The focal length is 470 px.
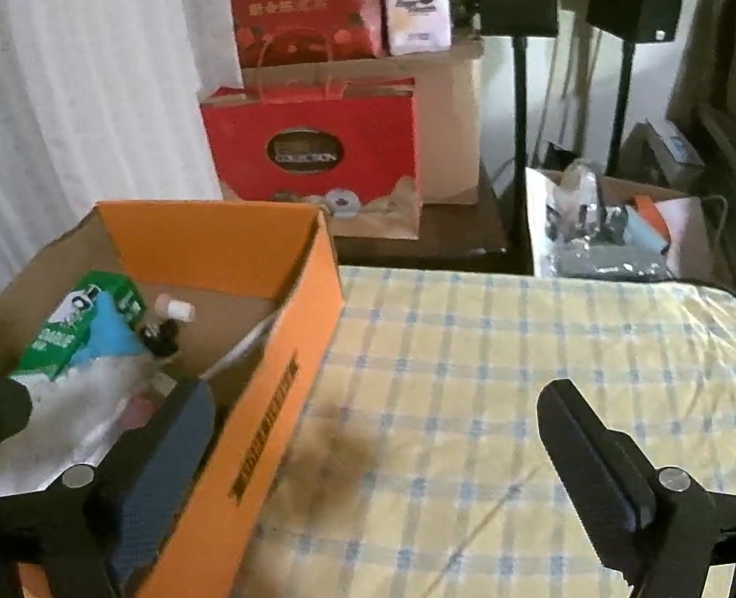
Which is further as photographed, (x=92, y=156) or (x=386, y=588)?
(x=92, y=156)

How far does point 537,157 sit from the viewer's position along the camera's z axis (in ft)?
3.359

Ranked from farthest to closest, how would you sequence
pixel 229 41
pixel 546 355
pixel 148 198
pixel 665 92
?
pixel 665 92
pixel 229 41
pixel 148 198
pixel 546 355

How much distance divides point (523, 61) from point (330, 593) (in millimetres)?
840

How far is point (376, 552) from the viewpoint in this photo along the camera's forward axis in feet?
0.784

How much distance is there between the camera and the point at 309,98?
1.938 ft

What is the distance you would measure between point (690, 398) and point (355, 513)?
0.816 ft

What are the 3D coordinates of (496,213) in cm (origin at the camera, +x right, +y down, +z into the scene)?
(22.0, -14.4, 76.5)

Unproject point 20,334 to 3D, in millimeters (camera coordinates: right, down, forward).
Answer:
(-293, 38, 315)

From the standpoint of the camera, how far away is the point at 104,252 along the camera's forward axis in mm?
398

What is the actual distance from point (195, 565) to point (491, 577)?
15.4 centimetres

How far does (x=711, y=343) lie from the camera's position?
0.307 metres

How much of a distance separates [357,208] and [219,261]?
0.359 m

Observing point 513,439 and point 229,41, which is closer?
point 513,439

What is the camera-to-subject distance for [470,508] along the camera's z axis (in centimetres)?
25.3

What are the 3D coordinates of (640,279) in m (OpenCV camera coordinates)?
(0.362, -0.019, 0.545)

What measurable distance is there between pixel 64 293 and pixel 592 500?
0.425 meters

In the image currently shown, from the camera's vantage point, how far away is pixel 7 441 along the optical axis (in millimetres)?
217

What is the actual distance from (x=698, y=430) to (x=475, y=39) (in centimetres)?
67.2

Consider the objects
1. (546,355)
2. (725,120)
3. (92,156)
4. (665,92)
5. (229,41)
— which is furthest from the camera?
(665,92)

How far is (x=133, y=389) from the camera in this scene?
27.5cm

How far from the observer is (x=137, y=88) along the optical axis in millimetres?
432

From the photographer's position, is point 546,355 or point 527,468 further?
point 546,355
